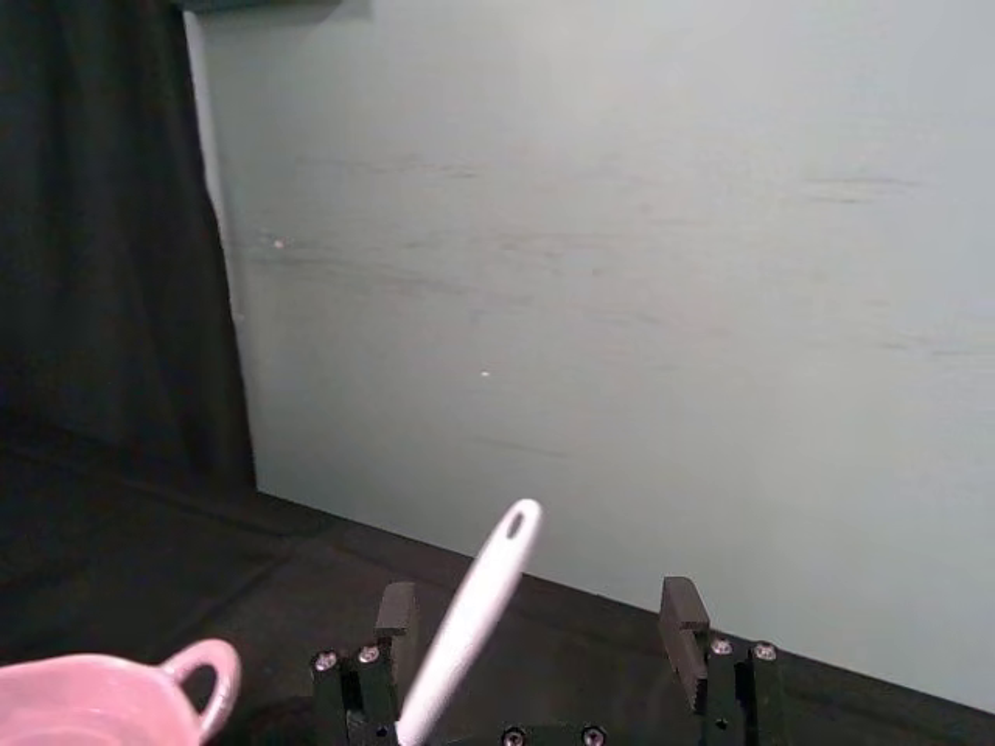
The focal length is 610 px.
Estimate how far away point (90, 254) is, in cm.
78.5
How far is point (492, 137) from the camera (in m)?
0.67
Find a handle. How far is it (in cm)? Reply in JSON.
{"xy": [485, 591], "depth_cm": 20.4}
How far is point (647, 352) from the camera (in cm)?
66.9
